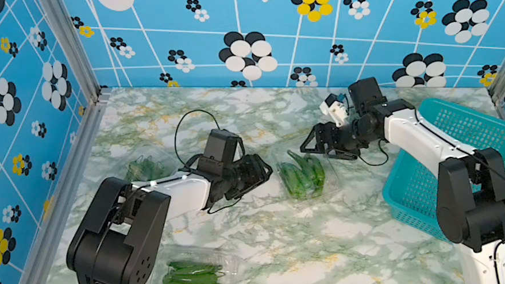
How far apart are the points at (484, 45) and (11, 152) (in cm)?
119.2
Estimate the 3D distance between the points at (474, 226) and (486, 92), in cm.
75.7
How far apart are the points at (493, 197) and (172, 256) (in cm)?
63.3
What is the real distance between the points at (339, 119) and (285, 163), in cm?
17.7
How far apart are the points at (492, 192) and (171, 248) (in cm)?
64.4
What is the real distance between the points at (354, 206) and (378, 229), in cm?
7.3
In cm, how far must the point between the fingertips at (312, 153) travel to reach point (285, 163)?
7.2
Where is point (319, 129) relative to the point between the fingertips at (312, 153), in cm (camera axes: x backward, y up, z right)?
8.2, 5.8, 0.8
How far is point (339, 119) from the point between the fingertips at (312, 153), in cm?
11.2
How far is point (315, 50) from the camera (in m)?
1.17
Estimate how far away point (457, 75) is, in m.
1.23
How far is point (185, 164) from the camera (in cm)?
79.5
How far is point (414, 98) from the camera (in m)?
1.23
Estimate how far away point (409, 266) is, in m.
0.90
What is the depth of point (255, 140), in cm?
111.9
